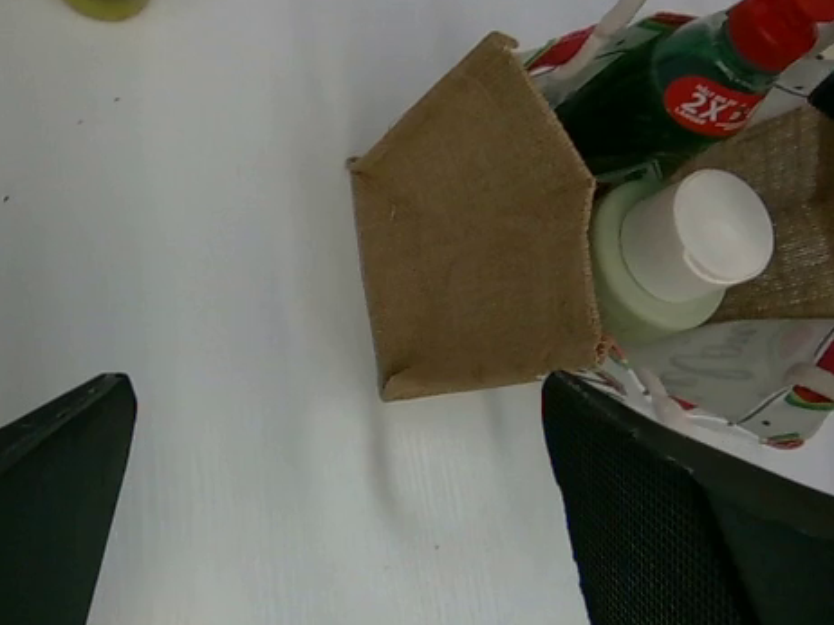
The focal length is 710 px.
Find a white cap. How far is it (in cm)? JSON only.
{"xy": [697, 239], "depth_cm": 27.2}
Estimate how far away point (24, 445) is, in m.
0.102
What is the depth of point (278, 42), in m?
0.411
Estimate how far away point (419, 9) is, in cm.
44.3
